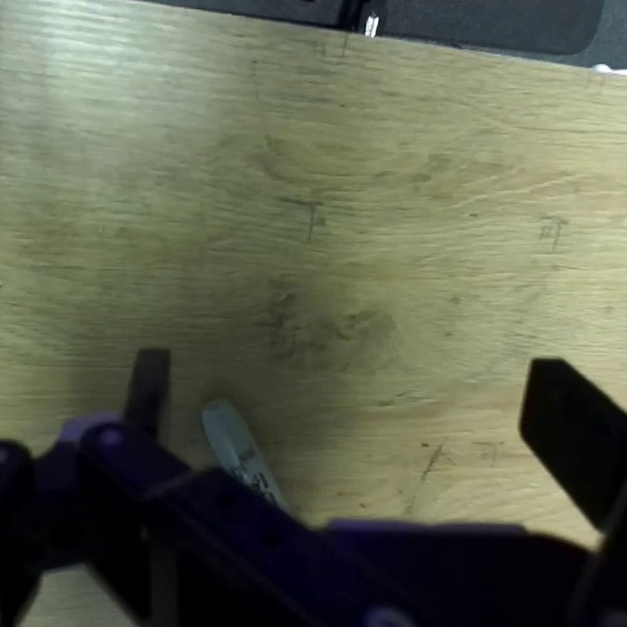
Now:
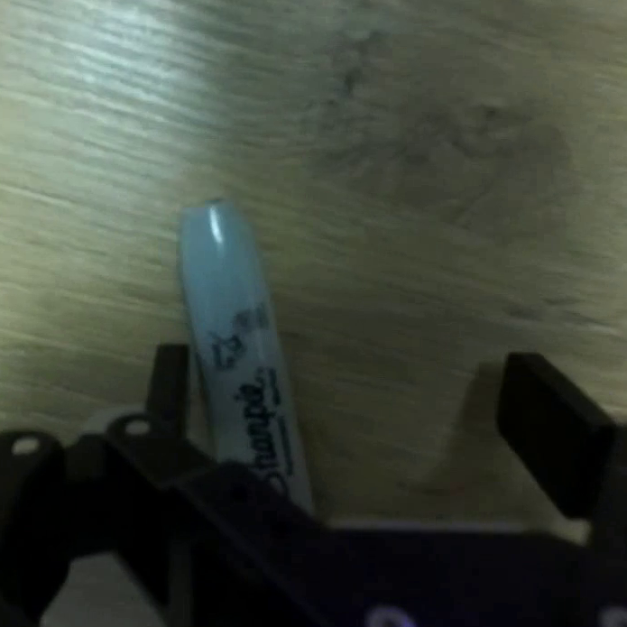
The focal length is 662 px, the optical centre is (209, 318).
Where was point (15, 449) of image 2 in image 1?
on the gripper
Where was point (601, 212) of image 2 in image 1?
[417, 348]
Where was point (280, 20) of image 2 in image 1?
[240, 301]
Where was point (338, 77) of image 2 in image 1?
[274, 320]
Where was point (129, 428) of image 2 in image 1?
on the gripper
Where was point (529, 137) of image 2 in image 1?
[374, 323]
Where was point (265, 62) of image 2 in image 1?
[237, 322]
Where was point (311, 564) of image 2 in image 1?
on the gripper
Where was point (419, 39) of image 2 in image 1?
[311, 292]
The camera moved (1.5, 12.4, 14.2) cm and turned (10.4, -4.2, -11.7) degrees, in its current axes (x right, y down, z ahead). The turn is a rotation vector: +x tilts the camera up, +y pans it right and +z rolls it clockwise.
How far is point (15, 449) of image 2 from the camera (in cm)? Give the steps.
Same point in image 1: it moves with the camera, so can't triangulate
Depth by eye: about 10.8 cm
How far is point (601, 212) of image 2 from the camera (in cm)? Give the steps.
Same point in image 1: (417, 348)
Lens distortion: small
Without the rotation = (417, 348) rotated by (-10.4, 4.2, 11.7) degrees = (455, 522)
Disparity in y = 522 - 212 = 310 px
Pixels from centre = 522 - 318 = 204 px
Depth = (focal length * move down - pixels from centre * move ahead) / disparity = (662 * 12.4 - 204 * 14.2) / 310 = (8208.8 - 2896.8) / 310 = 5312 / 310 = 17.1 cm
